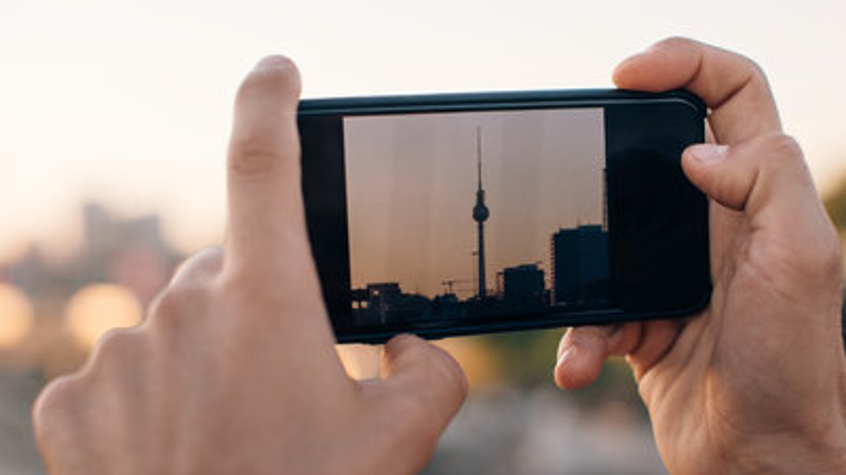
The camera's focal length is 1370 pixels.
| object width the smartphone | 7.7 cm. |
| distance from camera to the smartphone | 45.6 cm. |
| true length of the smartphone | 13.3 cm. |
